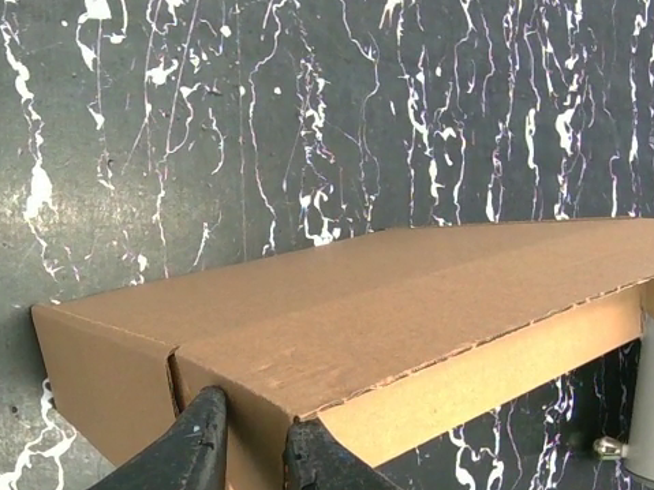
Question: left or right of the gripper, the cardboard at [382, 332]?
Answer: Right.

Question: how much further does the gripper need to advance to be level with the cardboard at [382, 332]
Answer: 2.4 centimetres.

